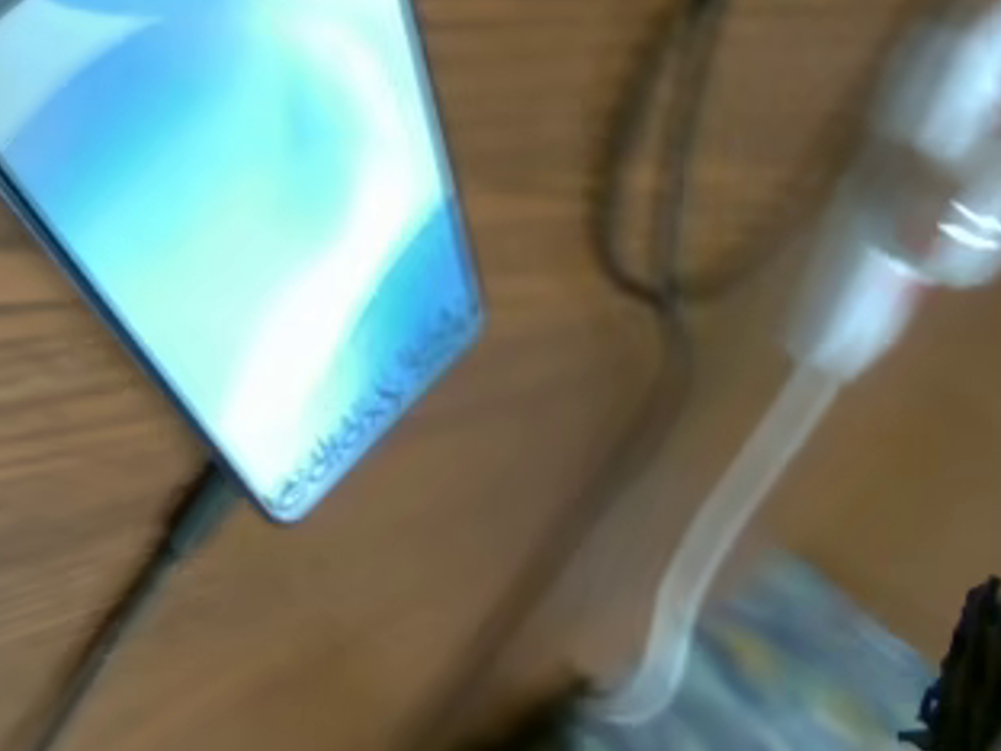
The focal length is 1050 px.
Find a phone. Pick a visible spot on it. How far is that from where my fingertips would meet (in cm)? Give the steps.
Where the fingertips would meet: at (367, 676), depth ≈ 9.5 cm
Phone: at (178, 81), depth ≈ 15.4 cm
Ahead = object depth - fingertip depth = 15.4 - 9.5 = 5.9 cm
Right of the fingertips ≈ -2.9 cm
Down from the fingertips ≈ -6.7 cm
Distance = sqrt(ahead^2 + right^2 + down^2) = sqrt(5.9^2 + (-2.9)^2 + (-6.7)^2) = 9.4 cm
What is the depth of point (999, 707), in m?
0.086
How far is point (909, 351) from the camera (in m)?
0.774
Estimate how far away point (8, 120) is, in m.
0.138
